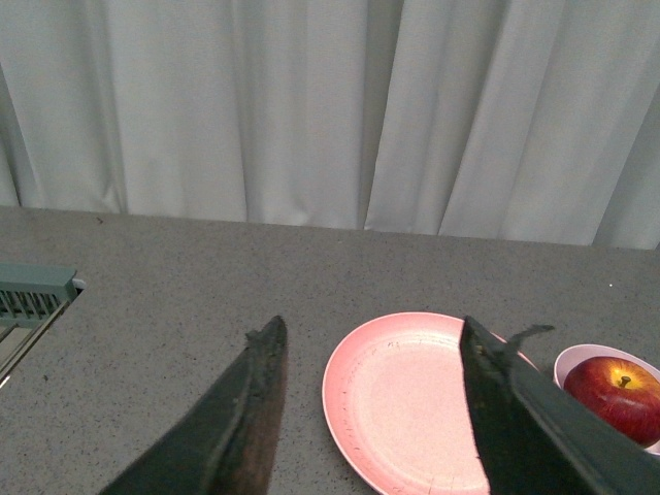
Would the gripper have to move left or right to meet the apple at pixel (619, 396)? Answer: right
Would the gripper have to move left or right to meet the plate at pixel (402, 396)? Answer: right
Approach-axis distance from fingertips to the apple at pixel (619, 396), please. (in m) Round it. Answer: 0.17 meters
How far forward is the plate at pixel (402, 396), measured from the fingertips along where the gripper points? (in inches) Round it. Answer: 8 inches
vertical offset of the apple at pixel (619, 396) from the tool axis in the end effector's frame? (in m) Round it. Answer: down: 0.22 meters
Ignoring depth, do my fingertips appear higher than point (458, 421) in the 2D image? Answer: yes
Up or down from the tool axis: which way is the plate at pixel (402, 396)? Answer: down
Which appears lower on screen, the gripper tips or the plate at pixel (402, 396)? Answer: the plate at pixel (402, 396)
